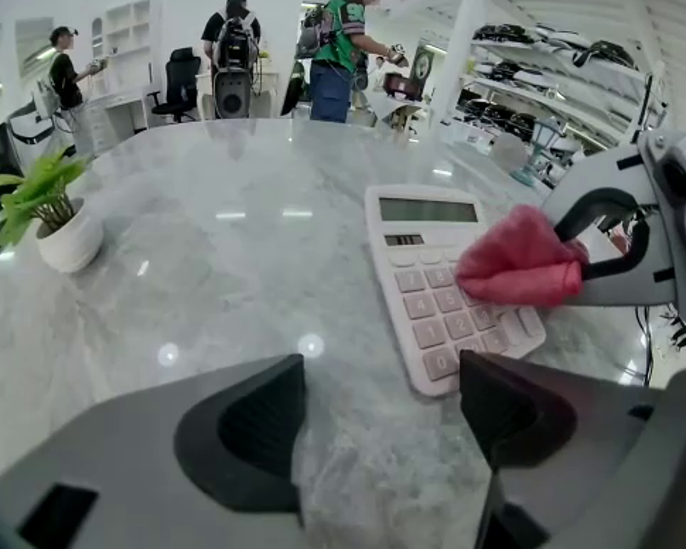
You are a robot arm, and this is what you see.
Operator: distance camera point (529, 102)
(in centimeters) Round it. Tell me briefly.
Robot: 116 centimetres from the camera.
Operator: Please report the distance between the lens and the calculator located at (430, 265). (in centimeters) Round it. Tell me briefly.
Robot: I'd estimate 14 centimetres.
Operator: Depth of point (413, 212) from the viewer, in centimeters? Round it. Tell me briefly.
Robot: It's about 16 centimetres away.
Operator: How far into the scene is point (388, 406), counting from the camera, in centimeters? Round it. Tell me briefly.
Robot: Estimated at 10 centimetres.
Operator: Is point (379, 102) more than 60 centimetres from where the picture was taken?
Robot: yes
Operator: What's the length of the vector from the calculator located at (430, 265) to point (529, 102), in centimeters? Round it. Tell me briefly.
Robot: approx 253 centimetres
Operator: closest to cam between point (492, 286) and point (430, 249)? Tell me briefly.
Robot: The closer one is point (492, 286).
Operator: Give me the range from the camera to point (355, 160). (in centimeters) Round it. Tell me briefly.
Robot: The camera is 31 centimetres from point (355, 160).
